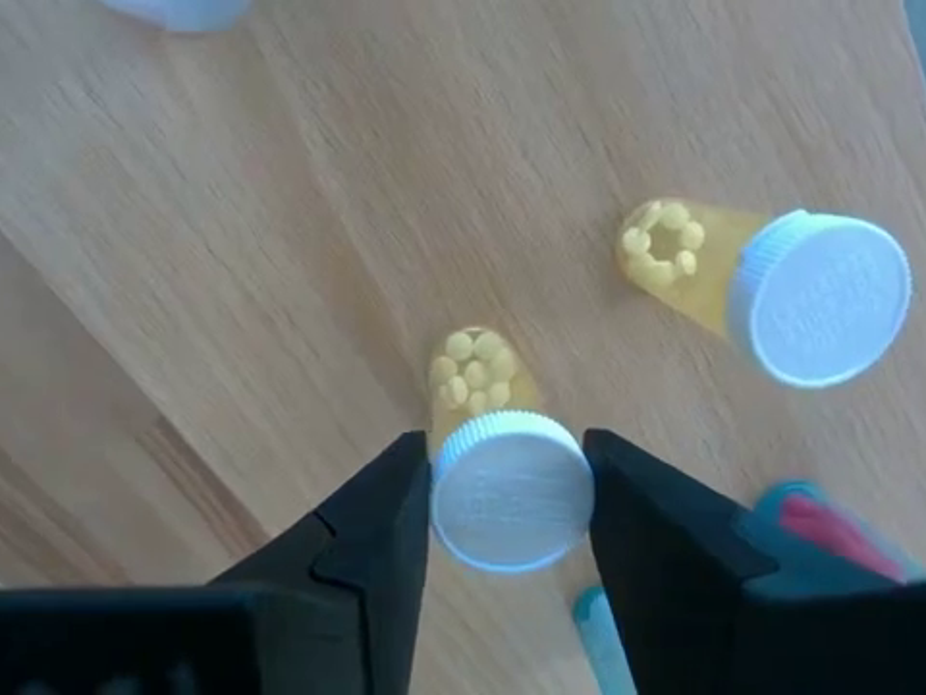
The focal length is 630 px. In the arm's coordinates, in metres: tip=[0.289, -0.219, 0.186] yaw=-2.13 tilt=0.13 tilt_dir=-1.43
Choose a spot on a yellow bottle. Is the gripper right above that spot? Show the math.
Yellow bottle: at (793, 280)
Spot straight below the gripper: (516, 454)
Gap right in the picture ≈ 0.038 m
Gap up in the picture ≈ 0.032 m
Picture right, in the arm's axes = (cos(yaw), sin(yaw)) = (cos(-2.13), sin(-2.13)) = (-0.531, -0.848)
Picture up, in the arm's axes = (-sin(yaw), cos(yaw)) = (0.848, -0.531)
Move = gap right × picture right + gap up × picture up = 0.038 × (-0.531, -0.848) + 0.032 × (0.848, -0.531) = (0.007, -0.049) m
Target = tip + move = (0.289, -0.219) + (0.007, -0.049) = (0.296, -0.268) m
Length of the move = √(0.007² + (-0.049)²) = 0.049 m
Lined up (within 0.02 m)? 0.049 ≥ 0.02, so no
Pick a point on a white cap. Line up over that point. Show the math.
White cap: at (514, 479)
Spot straight below the gripper: (516, 454)
Gap right in the picture ≈ -0.002 m
Gap up in the picture ≈ 0.002 m
Picture right, in the arm's axes = (cos(yaw), sin(yaw)) = (cos(-2.13), sin(-2.13)) = (-0.531, -0.848)
Picture up, in the arm's axes = (-sin(yaw), cos(yaw)) = (0.848, -0.531)
Move = gap right × picture right + gap up × picture up = -0.002 × (-0.531, -0.848) + 0.002 × (0.848, -0.531) = (0.003, 0.001) m
Target = tip + move = (0.289, -0.219) + (0.003, 0.001) = (0.292, -0.218) m
Length of the move = √(0.003² + 0.001²) = 0.003 m
Lined up to begin with (within 0.02 m)? 0.003 < 0.02, so yes
